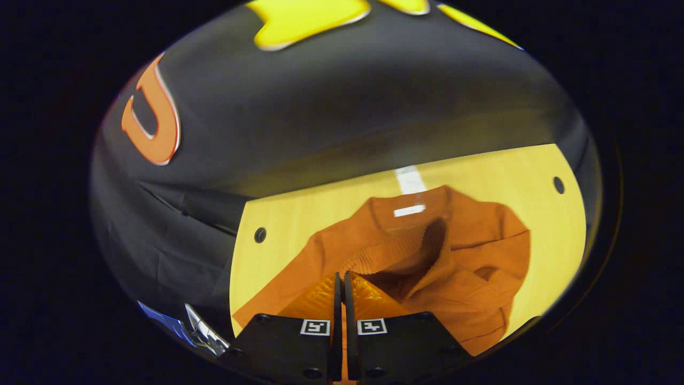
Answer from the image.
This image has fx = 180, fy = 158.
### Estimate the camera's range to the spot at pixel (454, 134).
Roughly 241 mm.

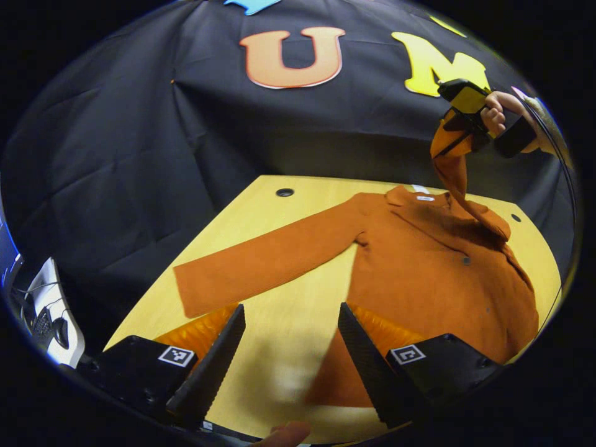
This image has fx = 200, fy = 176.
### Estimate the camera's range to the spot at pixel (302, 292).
Roughly 278 mm.

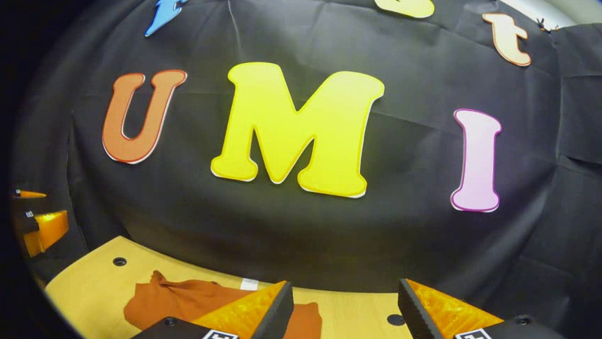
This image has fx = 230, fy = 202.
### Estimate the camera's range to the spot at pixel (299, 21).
Roughly 446 mm.

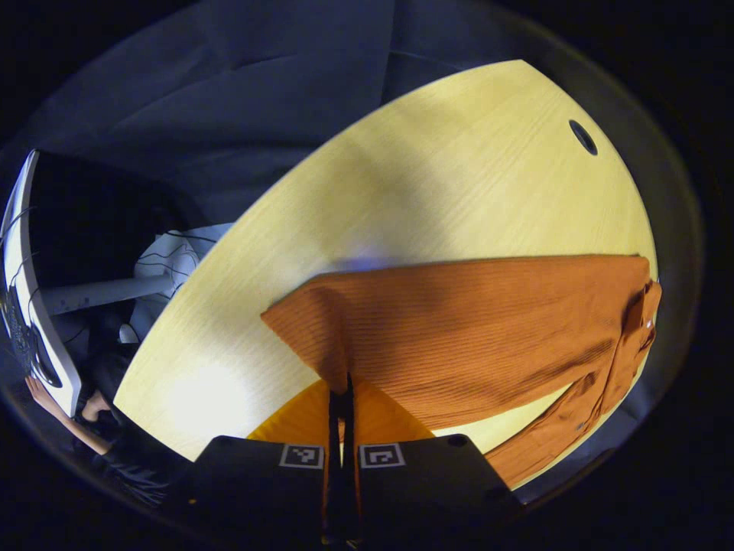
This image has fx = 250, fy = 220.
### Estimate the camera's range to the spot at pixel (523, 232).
Roughly 148 mm.

